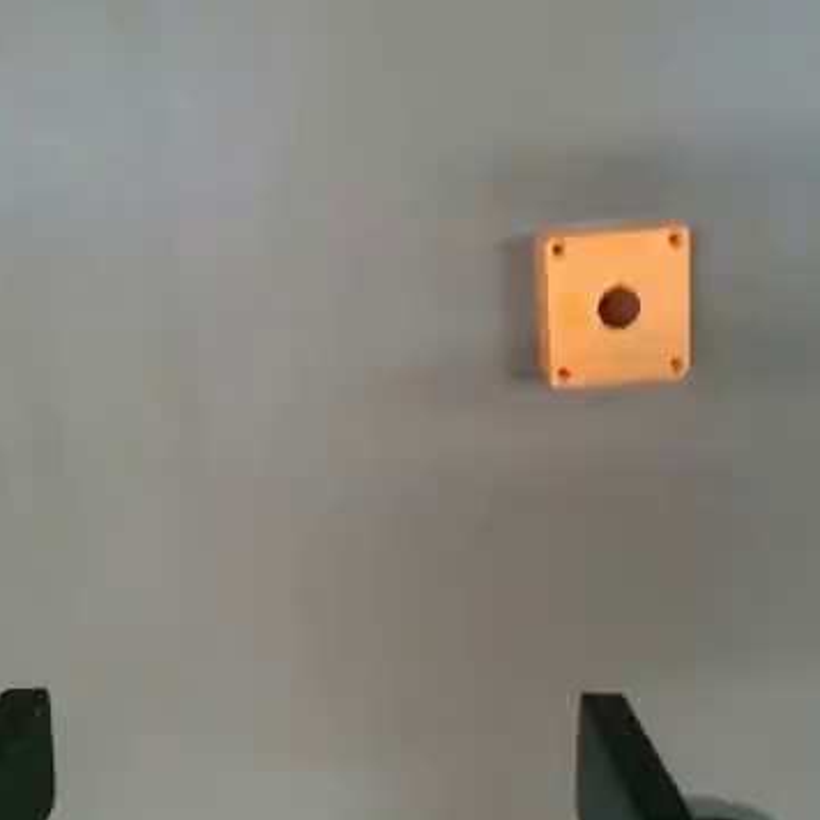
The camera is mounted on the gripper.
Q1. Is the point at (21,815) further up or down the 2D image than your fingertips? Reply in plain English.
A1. In the 2D image, the point at (21,815) appears further down.

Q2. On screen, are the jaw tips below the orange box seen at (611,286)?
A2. Yes.

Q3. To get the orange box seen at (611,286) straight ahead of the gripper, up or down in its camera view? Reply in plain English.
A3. Up from the camera's view.

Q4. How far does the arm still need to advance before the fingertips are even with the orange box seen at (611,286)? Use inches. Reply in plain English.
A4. That'd be 12.2 inches.

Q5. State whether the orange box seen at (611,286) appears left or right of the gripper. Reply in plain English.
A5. The orange box seen at (611,286)? right.

